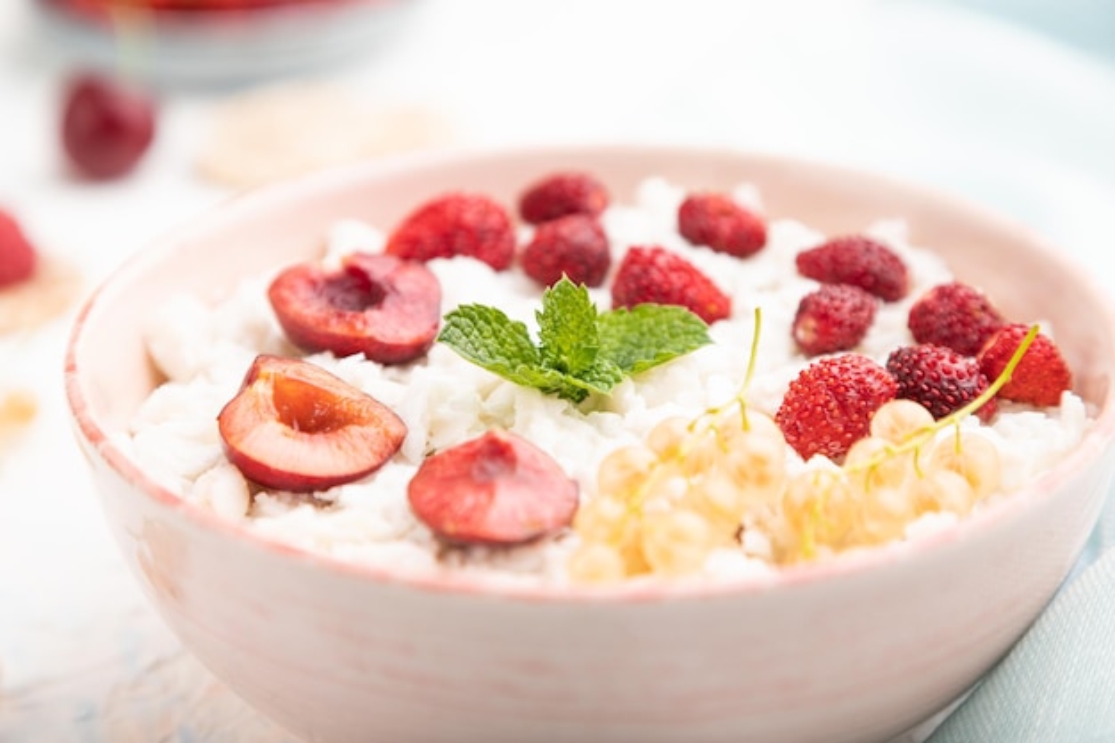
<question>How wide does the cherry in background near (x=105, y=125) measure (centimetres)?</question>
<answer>2.2 centimetres</answer>
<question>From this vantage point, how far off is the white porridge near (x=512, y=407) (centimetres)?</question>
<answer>27.6 centimetres</answer>
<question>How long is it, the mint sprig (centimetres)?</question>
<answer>3.4 centimetres</answer>
